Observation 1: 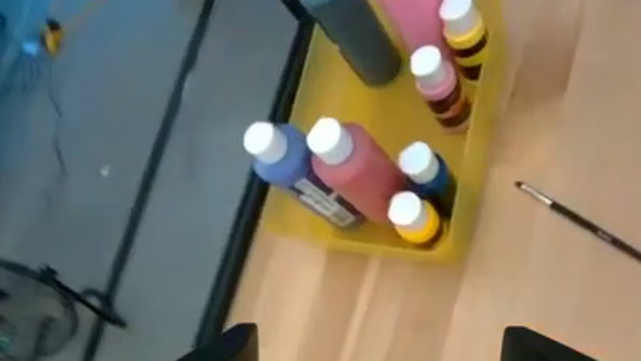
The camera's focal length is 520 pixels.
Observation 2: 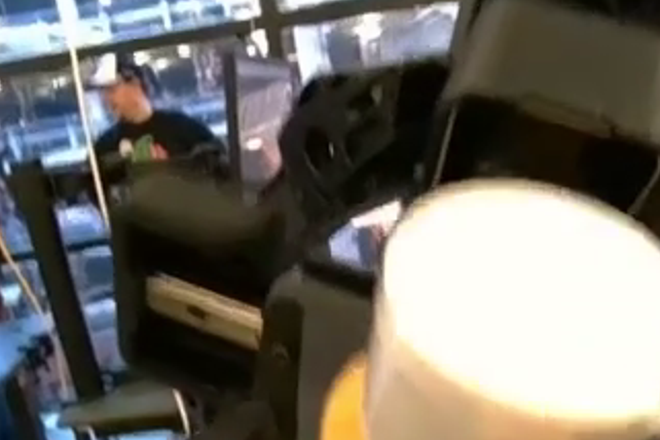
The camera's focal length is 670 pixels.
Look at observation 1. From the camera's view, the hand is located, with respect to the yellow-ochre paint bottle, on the left.
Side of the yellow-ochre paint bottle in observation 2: right.
